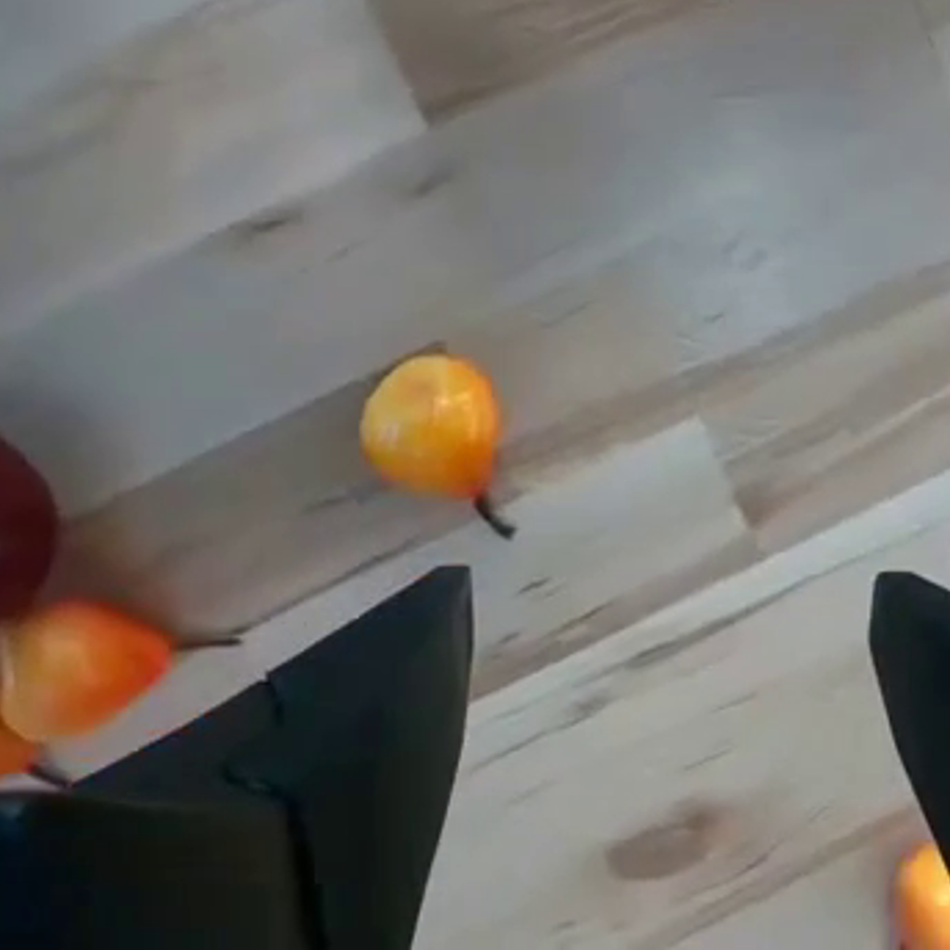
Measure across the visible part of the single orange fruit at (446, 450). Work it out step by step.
Physical size ~ 3.0 cm
Edges: (426, 494), (483, 374)
Apparent size = sqrt((483 - 426)**2 + (494 - 374)**2) = 133 px
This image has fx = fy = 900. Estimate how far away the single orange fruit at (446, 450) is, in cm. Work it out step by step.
Depth = focal length * physical size / apparent size = 900 * 3.0 / 133 = 20.3 cm
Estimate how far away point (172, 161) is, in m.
0.20
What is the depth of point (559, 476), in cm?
22.5
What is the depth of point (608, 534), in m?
0.23
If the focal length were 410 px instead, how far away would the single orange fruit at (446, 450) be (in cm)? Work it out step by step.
Depth = focal length * physical size / apparent size = 410 * 3.0 / 133 = 9.2 cm
